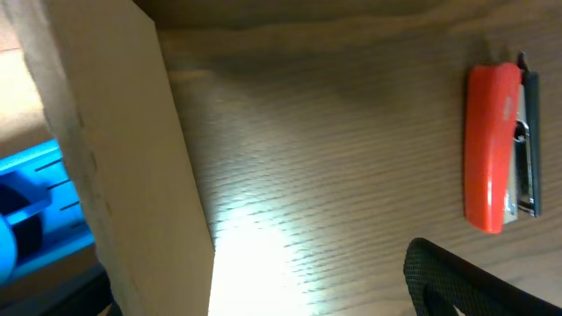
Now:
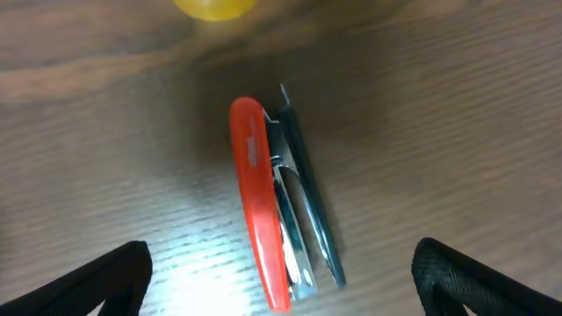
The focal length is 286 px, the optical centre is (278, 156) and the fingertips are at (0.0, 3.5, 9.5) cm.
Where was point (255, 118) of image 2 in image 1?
[515, 82]
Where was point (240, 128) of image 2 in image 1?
[502, 87]
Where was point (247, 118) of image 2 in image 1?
[509, 81]
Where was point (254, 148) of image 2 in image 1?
[509, 105]
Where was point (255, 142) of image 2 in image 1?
[511, 101]
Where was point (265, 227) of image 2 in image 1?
[500, 165]
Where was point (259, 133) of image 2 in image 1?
[516, 95]
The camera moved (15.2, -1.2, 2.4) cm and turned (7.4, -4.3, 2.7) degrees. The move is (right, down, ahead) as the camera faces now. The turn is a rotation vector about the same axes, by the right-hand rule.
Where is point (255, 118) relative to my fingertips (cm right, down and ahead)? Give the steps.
Match in image 1: (515, 82)
Lens distortion: small
With the camera's turn undone = (515, 82) rotated by (-7.4, 4.3, -2.7) degrees = (543, 105)
Shift in x = 543 - 255 = 288 px
Pixels from centre = 543 - 278 = 265 px
Depth = (focal length * move right - pixels from centre * move ahead) / shift = (286 * 15.2 - 265 * 2.4) / 288 = (4347.2 - 636) / 288 = 3711.2 / 288 = 12.9 cm
Right of the camera = (x - centre x) * depth / focal length = (255 - 278) * 12.9 / 286 = -1.0 cm
Down from the camera = (y - centre y) * depth / focal length = (118 - 156) * 12.9 / 286 = -1.7 cm
From the fingertips = (right, down, depth) - fingertips = (-1.0, -1.7, 12.9) - (0.0, 3.5, 9.5) = (-1.0, -5.2, 3.4) cm
If I closed now, would that point be between the fingertips? no
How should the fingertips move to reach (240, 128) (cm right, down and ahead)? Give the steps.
Match in image 1: (502, 87)
Lens distortion: small
With the camera's turn undone = (502, 87) rotated by (-7.4, 4.3, -2.7) degrees = (529, 111)
Shift in x = 529 - 240 = 289 px
Pixels from centre = 529 - 278 = 251 px
Depth = (focal length * move right - pixels from centre * move ahead) / shift = (286 * 15.2 - 251 * 2.4) / 289 = (4347.2 - 602.4) / 289 = 3744.8 / 289 = 13.0 cm
Right of the camera = (x - centre x) * depth / focal length = (240 - 278) * 13.0 / 286 = -1.7 cm
Down from the camera = (y - centre y) * depth / focal length = (128 - 156) * 13.0 / 286 = -1.3 cm
From the fingertips = (right, down, depth) - fingertips = (-1.7, -1.3, 13.0) - (0.0, 3.5, 9.5) = (-1.7, -4.8, 3.5) cm
If I closed now, would that point be between the fingertips? no
